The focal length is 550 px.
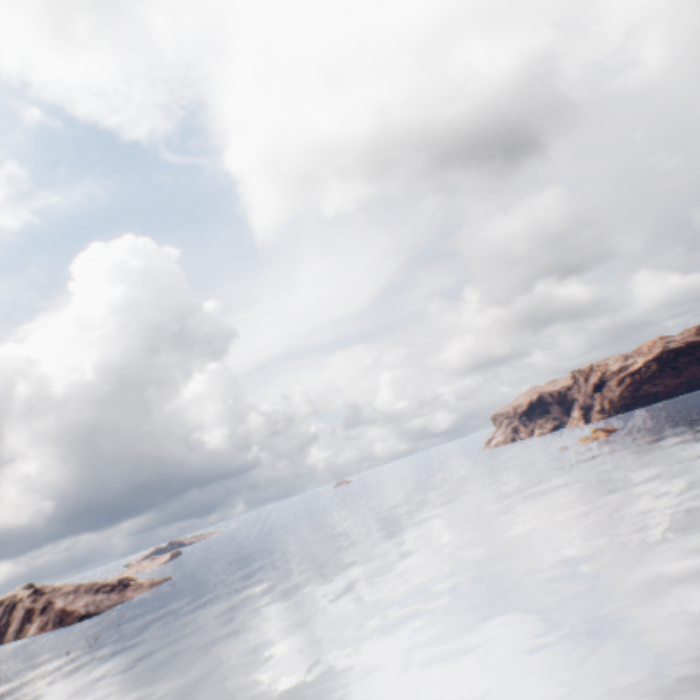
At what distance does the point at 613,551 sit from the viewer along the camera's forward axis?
40.8 m

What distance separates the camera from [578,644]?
92.4ft

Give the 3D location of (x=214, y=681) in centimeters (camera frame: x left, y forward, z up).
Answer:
(1059, 4125, -2551)

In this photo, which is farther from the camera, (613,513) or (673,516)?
(613,513)

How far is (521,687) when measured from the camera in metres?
25.7

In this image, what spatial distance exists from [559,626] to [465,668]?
576 centimetres

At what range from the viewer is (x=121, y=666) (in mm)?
56886

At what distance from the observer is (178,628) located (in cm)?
6695

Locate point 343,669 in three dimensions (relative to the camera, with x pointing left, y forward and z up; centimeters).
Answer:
(64, 3500, -2049)

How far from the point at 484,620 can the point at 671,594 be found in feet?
35.5

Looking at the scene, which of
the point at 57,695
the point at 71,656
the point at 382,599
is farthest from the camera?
the point at 71,656

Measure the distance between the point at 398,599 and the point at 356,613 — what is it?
3725 millimetres

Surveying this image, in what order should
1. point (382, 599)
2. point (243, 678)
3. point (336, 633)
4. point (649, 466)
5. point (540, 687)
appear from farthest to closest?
1. point (649, 466)
2. point (382, 599)
3. point (336, 633)
4. point (243, 678)
5. point (540, 687)

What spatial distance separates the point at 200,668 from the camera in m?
46.2

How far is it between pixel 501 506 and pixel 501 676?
49500mm

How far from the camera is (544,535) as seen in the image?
170 feet

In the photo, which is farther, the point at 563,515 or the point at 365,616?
the point at 563,515

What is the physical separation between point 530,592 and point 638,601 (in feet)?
27.2

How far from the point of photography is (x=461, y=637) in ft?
112

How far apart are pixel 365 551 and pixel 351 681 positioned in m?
44.4

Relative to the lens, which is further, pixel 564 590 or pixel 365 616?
pixel 365 616

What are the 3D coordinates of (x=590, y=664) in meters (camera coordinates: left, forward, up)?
(-10.72, 25.76, -14.35)

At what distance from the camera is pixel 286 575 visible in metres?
79.0
